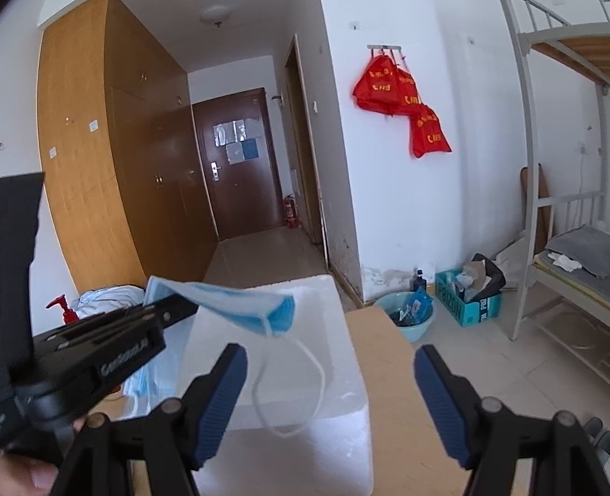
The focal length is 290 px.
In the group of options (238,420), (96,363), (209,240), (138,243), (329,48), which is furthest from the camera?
(209,240)

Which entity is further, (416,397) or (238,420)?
(416,397)

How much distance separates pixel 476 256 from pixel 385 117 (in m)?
1.042

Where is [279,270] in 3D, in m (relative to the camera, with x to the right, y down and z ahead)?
(-0.236, 0.204, 2.648)

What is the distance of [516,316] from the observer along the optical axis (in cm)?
112.7

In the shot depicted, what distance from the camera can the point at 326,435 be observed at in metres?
0.141

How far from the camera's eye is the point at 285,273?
2543 mm

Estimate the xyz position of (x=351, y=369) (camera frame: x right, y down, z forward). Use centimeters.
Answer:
(2.9, 7.6, 16.6)

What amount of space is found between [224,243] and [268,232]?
2.096ft

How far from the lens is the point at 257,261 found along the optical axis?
9.809 feet

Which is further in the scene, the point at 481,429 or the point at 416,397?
the point at 416,397

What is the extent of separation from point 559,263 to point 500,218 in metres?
0.868

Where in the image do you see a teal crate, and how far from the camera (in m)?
(466, 300), 1.404 m

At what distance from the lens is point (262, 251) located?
127.54 inches

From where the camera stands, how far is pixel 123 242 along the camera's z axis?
142.9cm

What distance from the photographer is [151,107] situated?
1.925 meters

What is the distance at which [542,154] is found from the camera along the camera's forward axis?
1.505 m

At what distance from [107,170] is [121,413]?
56.81 inches
